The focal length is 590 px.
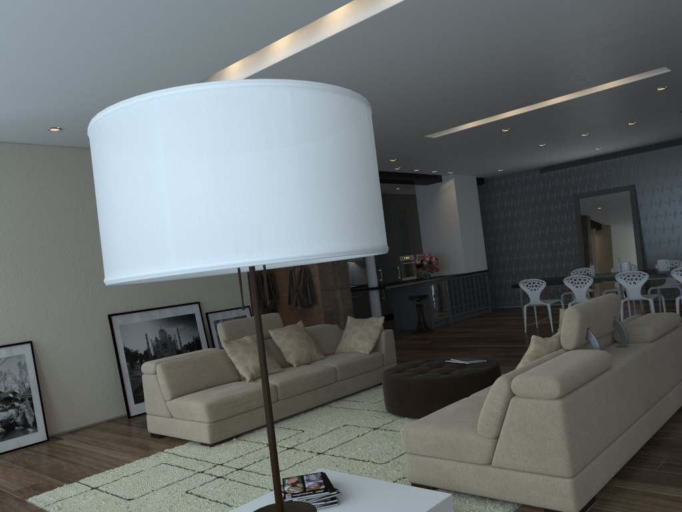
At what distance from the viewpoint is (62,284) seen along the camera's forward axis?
20.3 feet

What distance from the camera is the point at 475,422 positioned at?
130 inches

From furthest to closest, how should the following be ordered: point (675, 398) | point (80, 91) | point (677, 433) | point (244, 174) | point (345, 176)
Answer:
point (80, 91), point (675, 398), point (677, 433), point (345, 176), point (244, 174)

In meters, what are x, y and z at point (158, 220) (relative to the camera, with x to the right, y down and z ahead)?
(-0.36, -0.07, 1.18)

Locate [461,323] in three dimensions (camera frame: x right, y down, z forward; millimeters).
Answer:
(2357, 1312, 11581)

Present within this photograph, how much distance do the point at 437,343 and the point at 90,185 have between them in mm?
5472

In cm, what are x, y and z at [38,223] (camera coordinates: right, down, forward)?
(-311, -33, 609)

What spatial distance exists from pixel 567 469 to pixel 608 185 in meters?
10.4

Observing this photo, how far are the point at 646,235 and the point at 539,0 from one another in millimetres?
8863

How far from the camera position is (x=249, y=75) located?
486 centimetres

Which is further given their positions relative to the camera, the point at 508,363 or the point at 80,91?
the point at 508,363

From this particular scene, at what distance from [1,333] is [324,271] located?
16.0ft

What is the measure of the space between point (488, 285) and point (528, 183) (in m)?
2.43

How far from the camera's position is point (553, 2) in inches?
162

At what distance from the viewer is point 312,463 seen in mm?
4092

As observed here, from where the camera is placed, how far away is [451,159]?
33.9 feet

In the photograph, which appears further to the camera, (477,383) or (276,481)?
(477,383)

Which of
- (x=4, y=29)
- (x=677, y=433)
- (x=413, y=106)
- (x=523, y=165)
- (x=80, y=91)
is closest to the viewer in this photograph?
(x=4, y=29)

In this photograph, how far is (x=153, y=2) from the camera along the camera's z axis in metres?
3.43

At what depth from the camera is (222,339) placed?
586cm

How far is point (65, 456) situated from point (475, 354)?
16.3ft

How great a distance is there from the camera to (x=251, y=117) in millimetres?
1169

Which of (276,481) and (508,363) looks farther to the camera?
(508,363)
